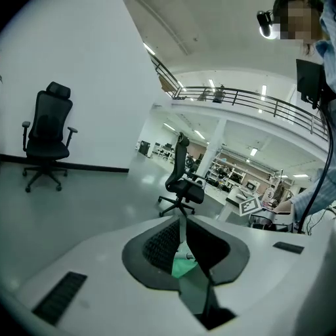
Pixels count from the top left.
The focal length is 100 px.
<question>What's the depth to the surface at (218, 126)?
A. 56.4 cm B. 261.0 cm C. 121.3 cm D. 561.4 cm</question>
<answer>B</answer>
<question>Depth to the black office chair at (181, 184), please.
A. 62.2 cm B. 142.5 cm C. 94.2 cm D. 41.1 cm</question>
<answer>B</answer>
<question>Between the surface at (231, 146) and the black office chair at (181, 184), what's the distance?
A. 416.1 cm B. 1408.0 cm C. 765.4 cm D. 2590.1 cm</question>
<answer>A</answer>
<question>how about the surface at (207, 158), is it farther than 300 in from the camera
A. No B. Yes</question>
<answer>A</answer>
